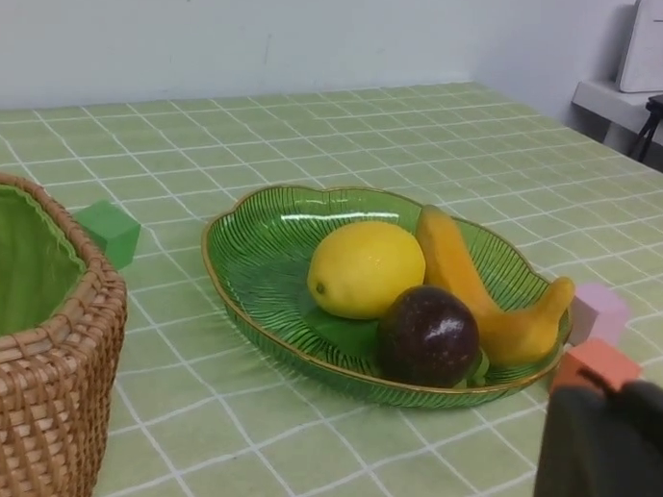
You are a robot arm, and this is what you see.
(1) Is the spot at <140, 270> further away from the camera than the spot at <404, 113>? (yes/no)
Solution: no
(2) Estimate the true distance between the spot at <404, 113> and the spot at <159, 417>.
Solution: 0.639 m
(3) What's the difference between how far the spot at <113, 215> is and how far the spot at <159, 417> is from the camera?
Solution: 0.120 m
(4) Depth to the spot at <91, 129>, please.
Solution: 0.754 m
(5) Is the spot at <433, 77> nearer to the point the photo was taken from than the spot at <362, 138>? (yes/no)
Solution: no
